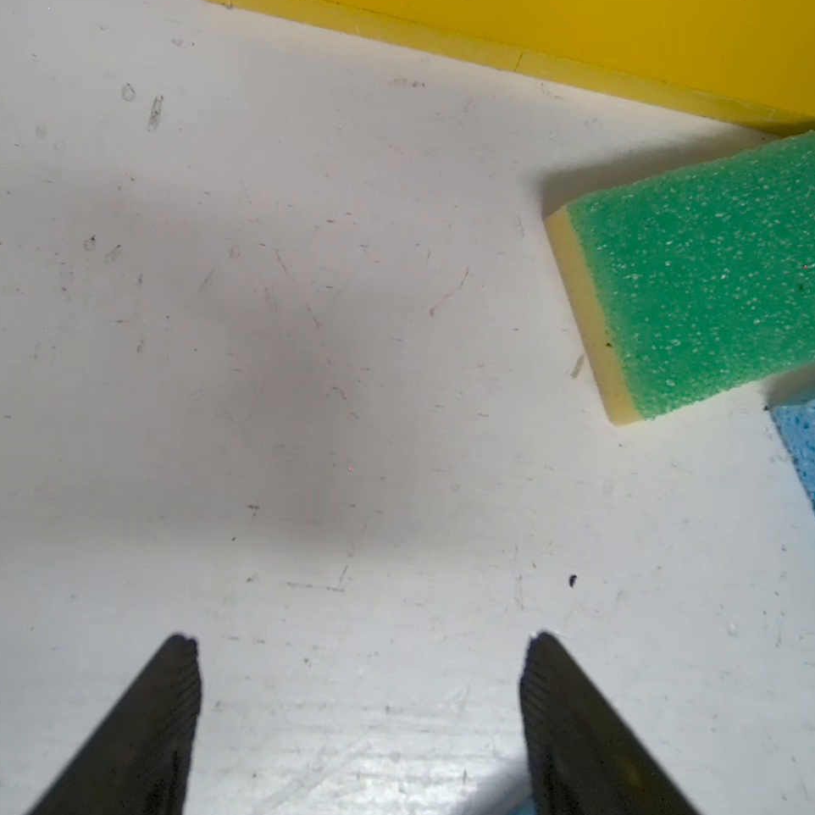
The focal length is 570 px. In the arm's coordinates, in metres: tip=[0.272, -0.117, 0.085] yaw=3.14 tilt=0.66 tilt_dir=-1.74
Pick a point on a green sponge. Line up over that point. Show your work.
Green sponge: pixel (752, 268)
Spot straight below the gripper: (316, 566)
Error right in the picture ≈ 0.135 m
Error up in the picture ≈ 0.083 m
Picture right, in the arm's axes = (cos(yaw), sin(yaw)) = (cos(3.14), sin(3.14)) = (-1.000, 0.002)
Picture up, in the arm's axes = (-sin(yaw), cos(yaw)) = (-0.002, -1.000)
Move = error right * picture right + error up * picture up = 0.135 * (-1.000, 0.002) + 0.083 * (-0.002, -1.000) = (-0.135, -0.083) m
New position = tip + move = (0.272, -0.117) + (-0.135, -0.083) = (0.137, -0.200) m
Distance to move = sqrt((-0.135)^2 + (-0.083)^2) = 0.158 m
Lined up before the move (within 0.02 m)? 0.158 >= 0.02, so no
